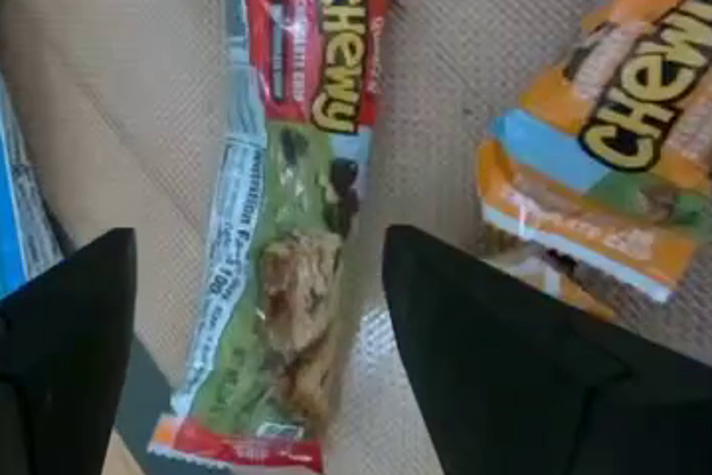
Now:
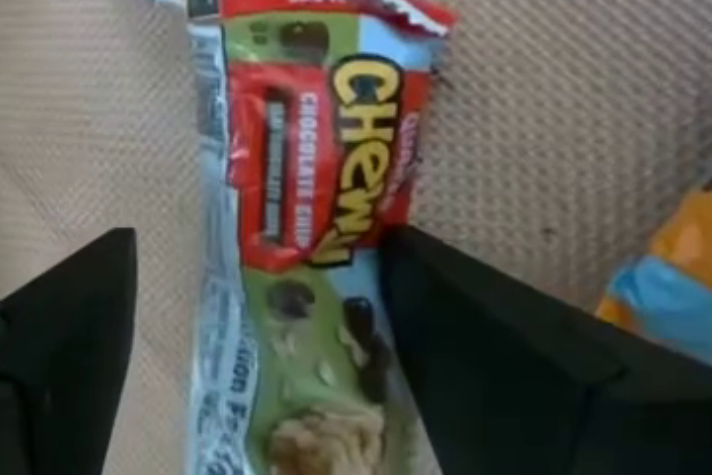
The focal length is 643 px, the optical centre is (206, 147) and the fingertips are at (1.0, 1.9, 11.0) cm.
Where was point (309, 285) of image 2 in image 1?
[306, 134]
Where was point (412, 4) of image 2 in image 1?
out of view
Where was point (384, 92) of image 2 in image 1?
out of view
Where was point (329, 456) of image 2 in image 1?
[296, 265]
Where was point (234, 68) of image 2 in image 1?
out of view
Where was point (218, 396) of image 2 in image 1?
[231, 228]
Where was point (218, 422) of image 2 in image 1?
[226, 247]
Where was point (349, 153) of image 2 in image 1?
[331, 38]
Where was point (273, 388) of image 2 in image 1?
[271, 214]
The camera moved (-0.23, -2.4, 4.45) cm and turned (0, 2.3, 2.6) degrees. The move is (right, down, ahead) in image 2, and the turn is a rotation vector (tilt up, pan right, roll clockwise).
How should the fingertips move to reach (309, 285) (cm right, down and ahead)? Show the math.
In image 1: (306, 134)
Lens distortion: small
With the camera's turn undone = (306, 134) rotated by (0, -2.3, -2.6) degrees = (279, 130)
Disparity in y = 130 − 285 = -155 px
Pixels from centre = 130 − 147 = -17 px
Depth = (focal length × move down − pixels from centre × move ahead) / disparity = (643 × (-2.4) − (-17) × 4.45) / (-155) = (-1543.2 − (-75.65)) / (-155) = -1467.55 / (-155) = 9.5 cm
Right of the camera = (x − centre x) × depth / focal length = (309 − 206) × 9.5 / 643 = 1.5 cm
Down from the camera = (y − centre y) × depth / focal length = (285 − 147) × 9.5 / 643 = 2.0 cm
From the fingertips = (right, down, depth) − fingertips = (1.5, 2.0, 9.5) − (1.0, 1.9, 11.0) = (0.5, 0.1, -1.5) cm
Between the fingers? yes
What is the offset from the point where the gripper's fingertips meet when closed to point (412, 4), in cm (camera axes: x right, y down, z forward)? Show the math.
In image 1: out of view, so can't triangulate
Estimated depth ≈ 10.2 cm
Right of the camera = (x − centre x) × depth / focal length = (412 − 206) × 10.2 / 643 = 3.3 cm
Down from the camera = (y − centre y) × depth / focal length = (4 − 147) × 10.2 / 643 = -2.3 cm
From the fingertips = (right, down, depth) − fingertips = (3.3, -2.3, 10.2) − (1.0, 1.9, 11.0) = (2.3, -4.2, -0.8) cm
Between the fingers? no
